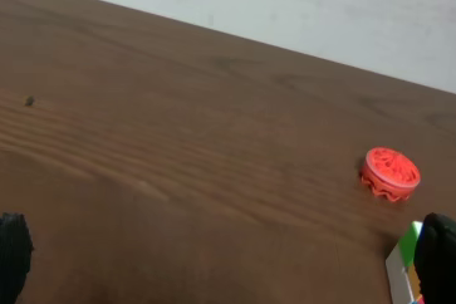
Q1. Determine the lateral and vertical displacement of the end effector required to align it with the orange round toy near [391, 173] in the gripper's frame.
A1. 162 mm to the right / 162 mm down

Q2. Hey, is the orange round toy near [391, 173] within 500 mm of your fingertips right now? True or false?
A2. true

